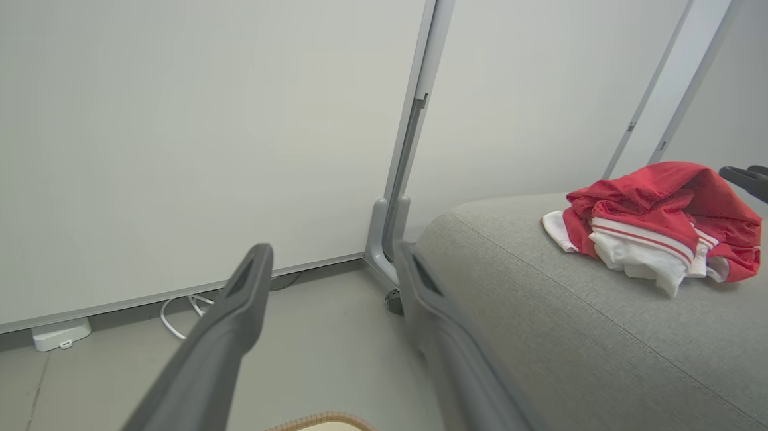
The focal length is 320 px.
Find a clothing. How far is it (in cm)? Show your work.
Location: (655, 218)
Edge pixels: (638, 169), (669, 297)
Span in the image = sqrt((669 - 638)^2 + (297 - 169)^2) = 132 px
Real span: about 16.6 cm
Depth = focal length * real span / span in the image = 320 * 16.6 / 132 = 40.2 cm
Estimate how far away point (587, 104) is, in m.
1.036
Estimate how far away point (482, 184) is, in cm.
100.4
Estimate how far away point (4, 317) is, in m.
0.539
